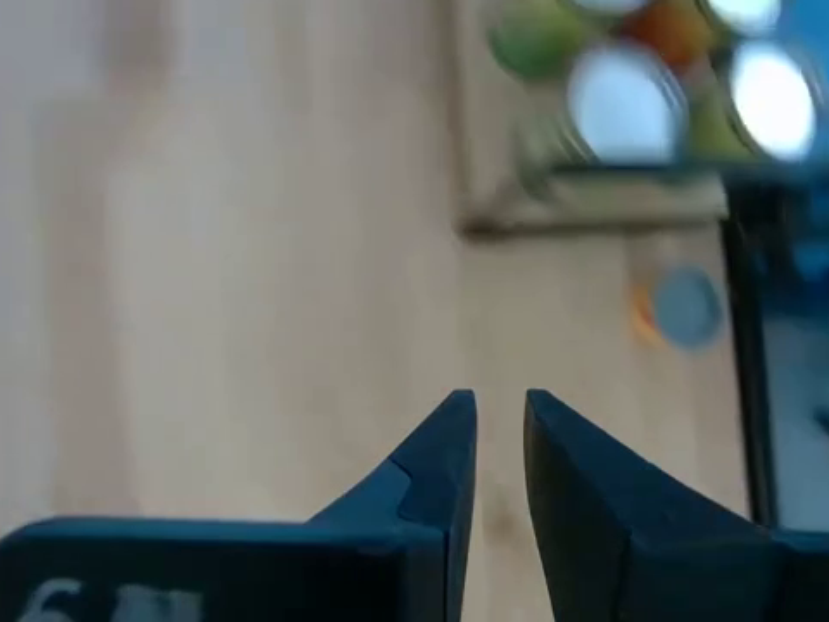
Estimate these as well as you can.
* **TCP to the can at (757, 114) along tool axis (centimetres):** 24.7
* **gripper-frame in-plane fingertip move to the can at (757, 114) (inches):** 6.7 to the right, then 2.2 up
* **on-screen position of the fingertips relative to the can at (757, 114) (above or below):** below
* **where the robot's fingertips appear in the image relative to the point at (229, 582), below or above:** above
